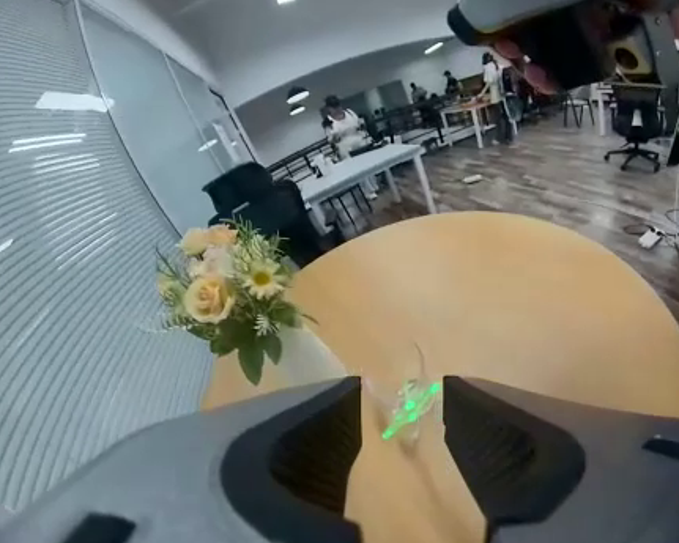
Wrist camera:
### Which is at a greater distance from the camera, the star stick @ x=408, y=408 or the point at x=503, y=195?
The point at x=503, y=195.

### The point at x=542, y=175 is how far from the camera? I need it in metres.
1.81 m.

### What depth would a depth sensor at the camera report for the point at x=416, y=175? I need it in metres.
3.33 m.

